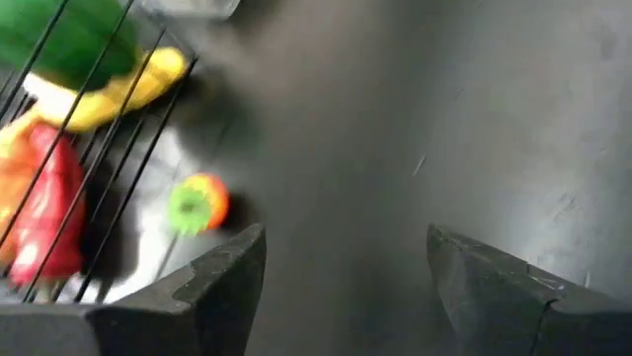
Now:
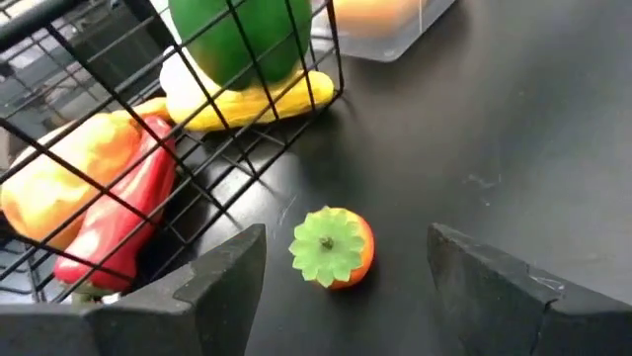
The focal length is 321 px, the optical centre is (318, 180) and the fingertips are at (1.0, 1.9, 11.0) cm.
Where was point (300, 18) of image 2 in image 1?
[114, 19]
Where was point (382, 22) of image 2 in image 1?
out of view
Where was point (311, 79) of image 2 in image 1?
[155, 65]
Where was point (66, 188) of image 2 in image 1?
out of view
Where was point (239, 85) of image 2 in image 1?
[92, 87]
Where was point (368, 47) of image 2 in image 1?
[205, 6]
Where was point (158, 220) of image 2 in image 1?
[81, 214]
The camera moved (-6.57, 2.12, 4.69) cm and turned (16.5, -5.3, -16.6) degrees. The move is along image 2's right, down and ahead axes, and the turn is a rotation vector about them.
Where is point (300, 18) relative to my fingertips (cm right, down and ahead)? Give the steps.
Match in image 1: (114, 19)
Lens distortion: small
Corrected for the turn = (114, 19) rotated by (-16.5, 5.3, 16.6) degrees = (206, 87)
Shift in x = 206 - 300 = -94 px
Pixels from centre = 206 - 318 = -112 px
Depth = (focal length * move right - pixels from centre * move ahead) / shift = (321 * (-6.57) - (-112) * 4.69) / (-94) = (-2108.97 - (-525.28)) / (-94) = -1583.69 / (-94) = 16.8 cm
Right of the camera = (x - centre x) * depth / focal length = (300 - 318) * 16.8 / 321 = -0.9 cm
Down from the camera = (y - centre y) * depth / focal length = (18 - 180) * 16.8 / 321 = -8.5 cm
From the fingertips = (right, down, depth) - fingertips = (-0.9, -8.5, 16.8) - (1.0, 1.9, 11.0) = (-1.9, -10.4, 5.8) cm
Is that point where the fingertips would close? no
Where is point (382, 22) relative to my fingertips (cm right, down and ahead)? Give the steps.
Match in image 1: out of view, so can't triangulate
Depth: about 21.2 cm
Right of the camera: about 4.2 cm
Down from the camera: about -10.6 cm
From the fingertips = (right, down, depth) - fingertips = (4.2, -10.6, 21.2) - (1.0, 1.9, 11.0) = (3.2, -12.5, 10.2) cm
Is that point where the fingertips would close? no
